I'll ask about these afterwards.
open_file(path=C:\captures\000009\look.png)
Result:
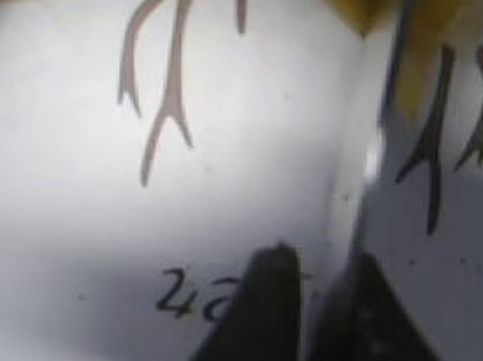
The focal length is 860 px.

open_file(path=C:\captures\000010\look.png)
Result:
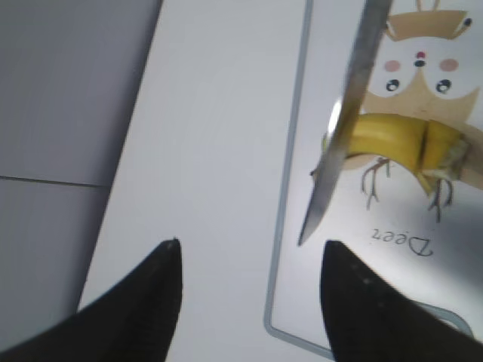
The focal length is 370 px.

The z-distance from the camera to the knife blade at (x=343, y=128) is 12.4 inches.
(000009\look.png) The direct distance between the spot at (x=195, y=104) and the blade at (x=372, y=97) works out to 1.3 inches.
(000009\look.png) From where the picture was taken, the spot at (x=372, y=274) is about 4.4 inches away.
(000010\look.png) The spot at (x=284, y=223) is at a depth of 14.5 inches.
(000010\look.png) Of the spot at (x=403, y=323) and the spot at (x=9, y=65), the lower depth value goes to the spot at (x=403, y=323).
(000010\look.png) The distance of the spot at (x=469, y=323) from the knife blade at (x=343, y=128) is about 7.0 inches.
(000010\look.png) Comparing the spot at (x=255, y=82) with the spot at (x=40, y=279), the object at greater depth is the spot at (x=40, y=279).
